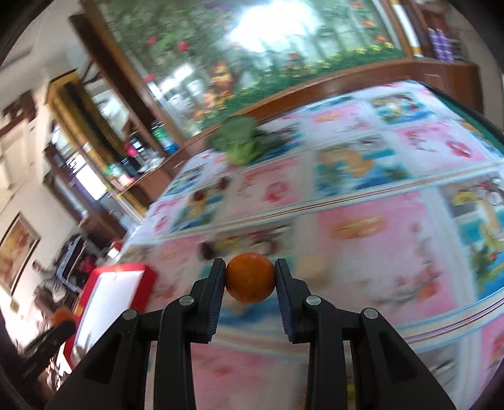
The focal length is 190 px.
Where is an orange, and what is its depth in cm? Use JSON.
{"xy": [249, 272], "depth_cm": 10.7}
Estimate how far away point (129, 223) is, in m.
3.390
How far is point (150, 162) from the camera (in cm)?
142.4
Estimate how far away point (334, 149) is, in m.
0.280
